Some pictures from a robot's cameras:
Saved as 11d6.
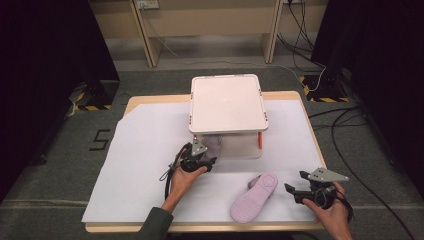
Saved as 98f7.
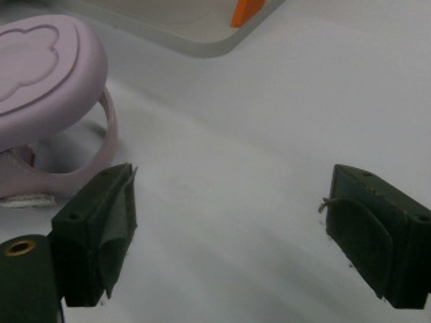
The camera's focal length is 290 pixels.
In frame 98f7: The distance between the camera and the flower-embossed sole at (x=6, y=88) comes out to 9.6 centimetres.
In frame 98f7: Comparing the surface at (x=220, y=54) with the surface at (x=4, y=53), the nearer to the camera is the surface at (x=4, y=53).
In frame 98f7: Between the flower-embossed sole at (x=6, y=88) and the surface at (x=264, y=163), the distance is 11.7 centimetres.
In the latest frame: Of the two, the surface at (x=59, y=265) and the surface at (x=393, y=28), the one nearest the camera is the surface at (x=59, y=265).
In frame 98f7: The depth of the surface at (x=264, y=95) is 18.7 centimetres.
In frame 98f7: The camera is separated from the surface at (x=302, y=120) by 17.5 centimetres.
